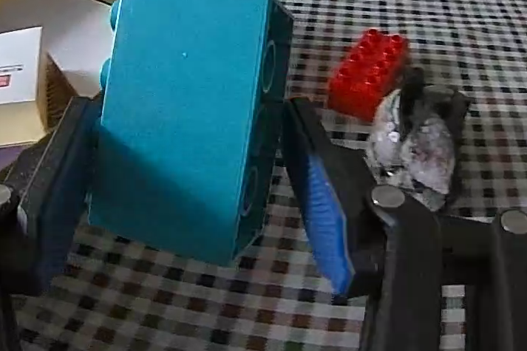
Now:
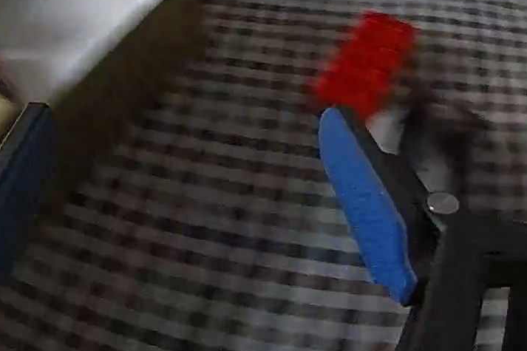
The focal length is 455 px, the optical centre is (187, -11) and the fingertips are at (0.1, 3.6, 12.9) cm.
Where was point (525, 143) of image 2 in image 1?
[507, 126]
